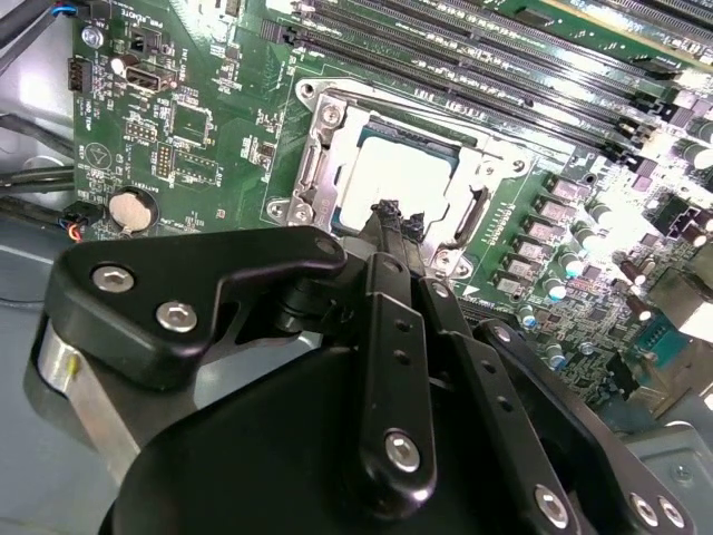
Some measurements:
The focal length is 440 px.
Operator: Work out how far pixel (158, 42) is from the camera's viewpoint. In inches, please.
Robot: 6.9 in
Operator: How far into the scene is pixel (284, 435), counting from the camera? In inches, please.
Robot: 2.6 in
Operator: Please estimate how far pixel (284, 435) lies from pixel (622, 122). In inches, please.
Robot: 7.0 in
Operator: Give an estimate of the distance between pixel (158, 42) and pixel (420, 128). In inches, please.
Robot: 4.3 in
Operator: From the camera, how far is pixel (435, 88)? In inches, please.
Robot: 6.8 in
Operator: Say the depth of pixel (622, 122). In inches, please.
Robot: 6.8 in
